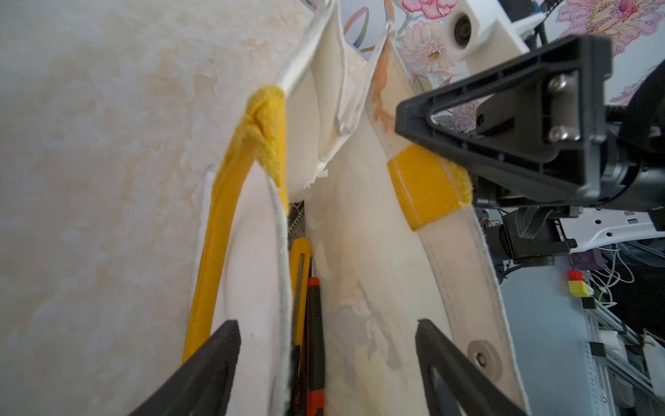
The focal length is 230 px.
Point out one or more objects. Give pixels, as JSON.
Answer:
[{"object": "handle", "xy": [215, 252]}]

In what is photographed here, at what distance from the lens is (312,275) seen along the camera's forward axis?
276 mm

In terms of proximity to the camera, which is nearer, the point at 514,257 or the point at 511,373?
the point at 511,373

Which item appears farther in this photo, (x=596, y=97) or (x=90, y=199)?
(x=90, y=199)

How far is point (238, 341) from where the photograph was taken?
0.314 ft

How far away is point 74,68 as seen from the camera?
0.250m

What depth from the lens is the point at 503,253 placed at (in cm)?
41.6

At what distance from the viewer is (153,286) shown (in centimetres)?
22.7

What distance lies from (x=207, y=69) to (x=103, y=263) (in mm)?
253

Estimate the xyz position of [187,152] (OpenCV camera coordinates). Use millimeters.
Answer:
(-169, -57, 278)

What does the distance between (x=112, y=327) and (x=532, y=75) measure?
1.118ft

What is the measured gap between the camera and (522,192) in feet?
0.359

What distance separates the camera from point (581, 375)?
1.794ft

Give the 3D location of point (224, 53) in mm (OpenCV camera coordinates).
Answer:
(-154, -206, 343)

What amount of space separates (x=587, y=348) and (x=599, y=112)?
846mm

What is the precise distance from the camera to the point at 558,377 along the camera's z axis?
504 millimetres

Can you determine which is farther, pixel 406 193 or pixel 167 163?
pixel 167 163

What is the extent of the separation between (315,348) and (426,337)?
0.186m
